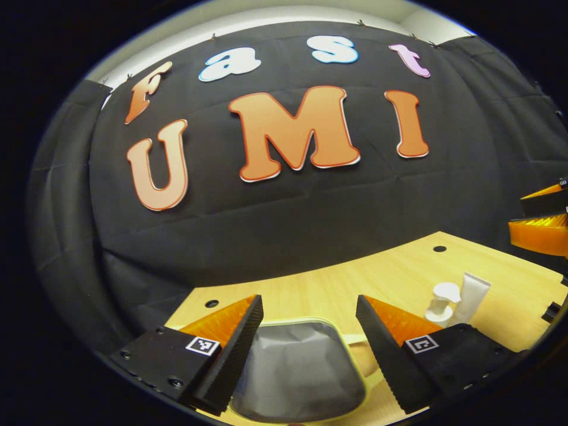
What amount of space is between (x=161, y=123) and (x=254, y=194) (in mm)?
498

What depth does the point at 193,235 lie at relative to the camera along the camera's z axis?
2.116 feet

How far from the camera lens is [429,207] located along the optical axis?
0.63 meters

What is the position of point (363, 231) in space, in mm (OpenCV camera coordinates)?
(296, 79, 659)

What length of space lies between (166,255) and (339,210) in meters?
0.72

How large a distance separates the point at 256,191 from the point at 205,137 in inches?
11.00

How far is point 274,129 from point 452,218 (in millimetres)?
913

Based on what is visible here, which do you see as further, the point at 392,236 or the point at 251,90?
the point at 392,236

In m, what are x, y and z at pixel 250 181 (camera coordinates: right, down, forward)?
(-0.109, -0.113, 0.594)

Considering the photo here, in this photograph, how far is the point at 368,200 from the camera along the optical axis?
62.6 cm

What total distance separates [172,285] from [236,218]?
50.9 centimetres

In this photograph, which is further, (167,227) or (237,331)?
(167,227)

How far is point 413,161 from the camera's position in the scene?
58.4 centimetres

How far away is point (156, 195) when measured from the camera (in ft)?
1.95

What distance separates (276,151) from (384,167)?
387mm

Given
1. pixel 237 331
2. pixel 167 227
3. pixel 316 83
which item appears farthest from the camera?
pixel 167 227

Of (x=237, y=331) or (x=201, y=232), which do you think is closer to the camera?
(x=237, y=331)

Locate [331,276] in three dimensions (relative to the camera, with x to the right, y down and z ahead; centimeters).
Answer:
(16.8, 26.0, 63.5)

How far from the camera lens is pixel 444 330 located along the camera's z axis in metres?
0.05

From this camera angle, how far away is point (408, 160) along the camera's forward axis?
0.59m

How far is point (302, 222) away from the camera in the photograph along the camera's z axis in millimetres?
642

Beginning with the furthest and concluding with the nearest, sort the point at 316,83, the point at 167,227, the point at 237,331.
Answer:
the point at 167,227
the point at 316,83
the point at 237,331

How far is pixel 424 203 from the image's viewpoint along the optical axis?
24.76 inches
